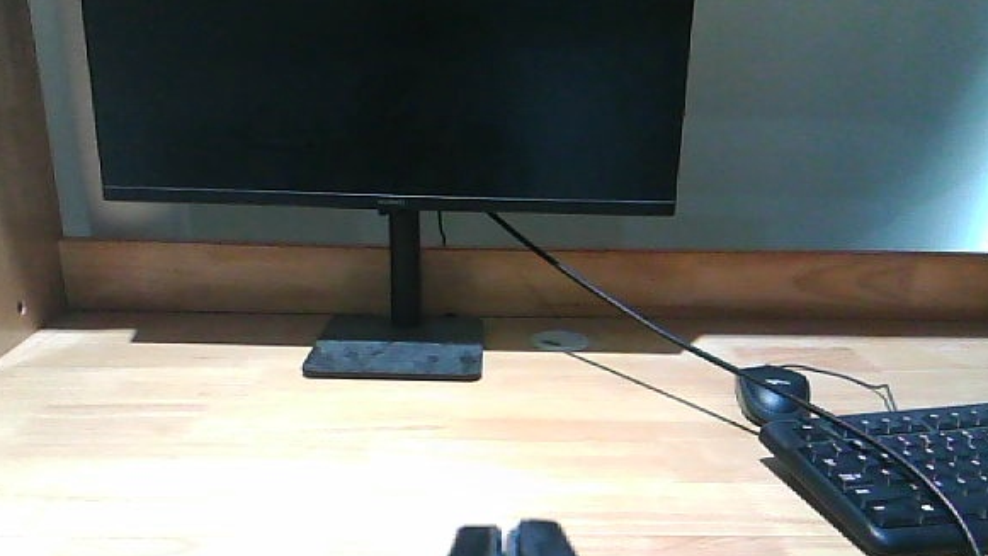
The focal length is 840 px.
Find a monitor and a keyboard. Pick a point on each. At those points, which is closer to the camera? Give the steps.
Monitor: pixel (390, 96), depth: about 77.1 cm
Keyboard: pixel (941, 471), depth: about 60.5 cm
Depths: 60.5 < 77.1
Closer: keyboard
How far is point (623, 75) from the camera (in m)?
0.769
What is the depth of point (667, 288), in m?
1.010
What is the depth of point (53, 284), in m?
0.943
